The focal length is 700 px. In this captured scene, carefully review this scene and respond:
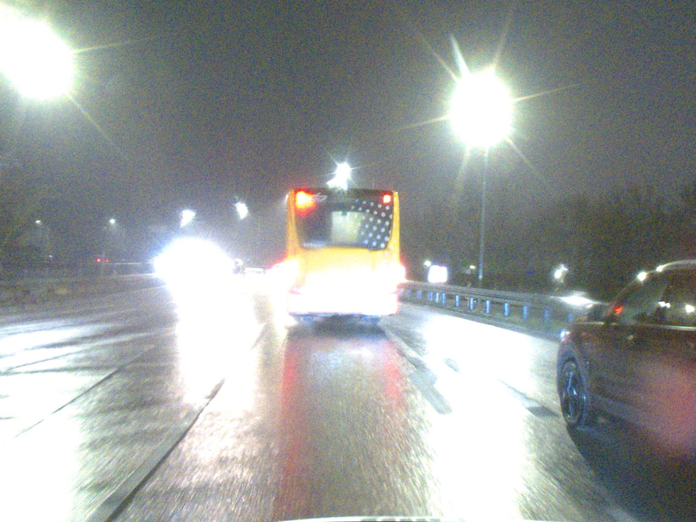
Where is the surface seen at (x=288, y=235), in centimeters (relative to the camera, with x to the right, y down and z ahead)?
(-126, -50, 1496)

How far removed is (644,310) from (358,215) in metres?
9.74

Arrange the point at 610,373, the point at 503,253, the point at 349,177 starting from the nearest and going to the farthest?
the point at 610,373
the point at 349,177
the point at 503,253

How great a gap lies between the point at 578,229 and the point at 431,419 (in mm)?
45936

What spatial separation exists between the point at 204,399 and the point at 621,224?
5036 centimetres

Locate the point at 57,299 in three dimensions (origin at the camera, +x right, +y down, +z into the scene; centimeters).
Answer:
(-1041, 131, 2572)

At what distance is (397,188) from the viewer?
15048mm

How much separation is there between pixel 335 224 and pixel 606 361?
925 cm

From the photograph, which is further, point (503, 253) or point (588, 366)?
point (503, 253)

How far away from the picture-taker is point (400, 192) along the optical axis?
15.1 meters

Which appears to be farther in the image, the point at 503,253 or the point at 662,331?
the point at 503,253

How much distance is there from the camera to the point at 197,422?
6.73 m

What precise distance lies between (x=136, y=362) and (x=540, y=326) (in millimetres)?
9383

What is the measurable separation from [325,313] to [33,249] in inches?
1129

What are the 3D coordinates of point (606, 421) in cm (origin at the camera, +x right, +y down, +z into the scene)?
(230, 137, 617)

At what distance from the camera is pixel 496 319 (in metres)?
18.3

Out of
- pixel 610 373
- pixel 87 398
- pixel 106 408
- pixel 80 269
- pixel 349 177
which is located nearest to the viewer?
pixel 610 373

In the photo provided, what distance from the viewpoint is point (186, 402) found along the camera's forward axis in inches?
302

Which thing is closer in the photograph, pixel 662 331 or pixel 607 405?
pixel 662 331

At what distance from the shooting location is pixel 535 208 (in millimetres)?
55443

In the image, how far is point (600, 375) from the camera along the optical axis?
20.6 feet

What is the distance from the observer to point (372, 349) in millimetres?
15001

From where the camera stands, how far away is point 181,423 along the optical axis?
6733 millimetres
